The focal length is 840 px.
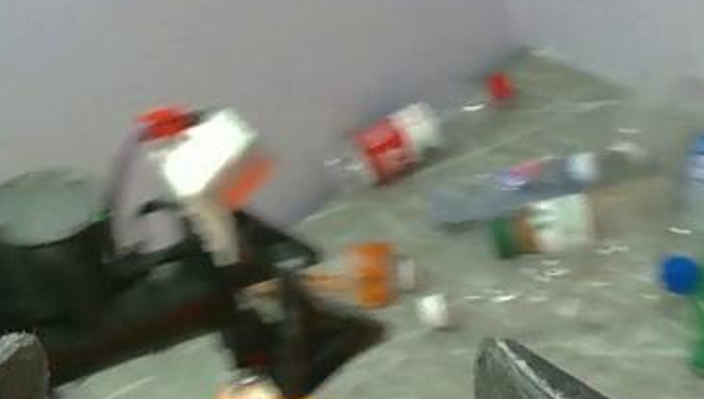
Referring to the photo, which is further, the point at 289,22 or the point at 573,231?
the point at 289,22

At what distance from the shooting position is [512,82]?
41.41 inches

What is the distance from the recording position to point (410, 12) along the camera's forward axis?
98.8 centimetres

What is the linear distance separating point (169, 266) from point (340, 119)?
549mm

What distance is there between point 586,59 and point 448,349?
0.43 metres

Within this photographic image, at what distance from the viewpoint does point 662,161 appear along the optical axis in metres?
0.83

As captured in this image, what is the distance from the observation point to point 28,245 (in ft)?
1.28

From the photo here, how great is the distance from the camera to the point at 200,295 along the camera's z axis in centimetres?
46.3

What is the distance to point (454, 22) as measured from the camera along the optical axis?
1.04 meters

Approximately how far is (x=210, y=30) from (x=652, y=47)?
0.47 m

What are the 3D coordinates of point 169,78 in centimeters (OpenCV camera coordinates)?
(-18.4, -12.1, 84.2)

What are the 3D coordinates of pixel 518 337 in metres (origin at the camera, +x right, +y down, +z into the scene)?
(0.152, 0.128, 0.782)

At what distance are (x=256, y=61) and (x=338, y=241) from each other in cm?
21.7

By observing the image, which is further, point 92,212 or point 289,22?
point 289,22

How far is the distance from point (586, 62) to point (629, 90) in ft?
0.24

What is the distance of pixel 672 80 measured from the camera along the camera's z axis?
0.90 metres

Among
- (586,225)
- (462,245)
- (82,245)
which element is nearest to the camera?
(82,245)

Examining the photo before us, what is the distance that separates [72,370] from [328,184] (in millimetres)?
594

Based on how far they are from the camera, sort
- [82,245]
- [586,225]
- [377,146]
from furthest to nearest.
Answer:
[377,146] > [586,225] > [82,245]

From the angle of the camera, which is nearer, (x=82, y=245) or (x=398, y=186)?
(x=82, y=245)

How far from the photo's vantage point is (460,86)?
1085mm

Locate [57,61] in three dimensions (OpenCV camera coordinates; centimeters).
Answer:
(-27.2, -12.8, 76.6)

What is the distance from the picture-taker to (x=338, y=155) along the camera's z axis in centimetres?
97.8
